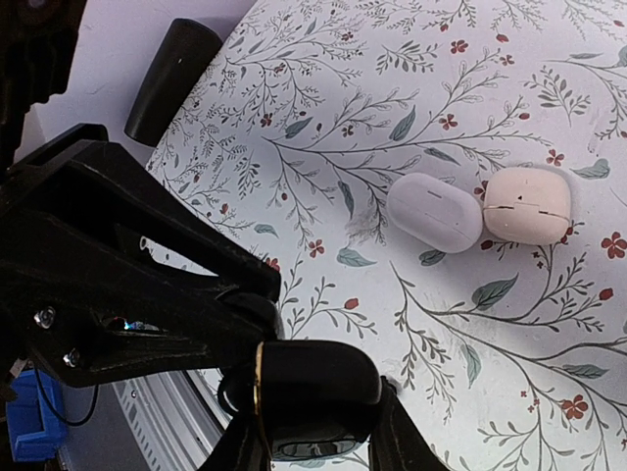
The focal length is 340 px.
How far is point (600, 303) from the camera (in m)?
0.139
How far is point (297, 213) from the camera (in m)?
0.282
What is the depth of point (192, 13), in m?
0.472
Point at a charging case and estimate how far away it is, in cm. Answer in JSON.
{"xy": [432, 210], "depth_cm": 19.1}
